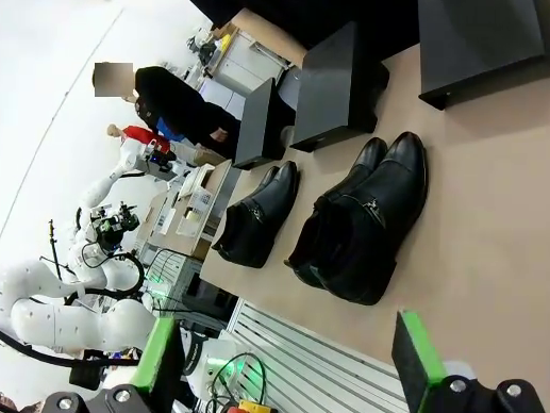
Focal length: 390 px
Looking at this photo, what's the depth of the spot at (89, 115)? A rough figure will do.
4.8m.
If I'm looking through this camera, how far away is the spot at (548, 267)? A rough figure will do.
I'd estimate 0.3m.
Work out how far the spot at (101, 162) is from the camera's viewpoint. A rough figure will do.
Approximately 4.8m.
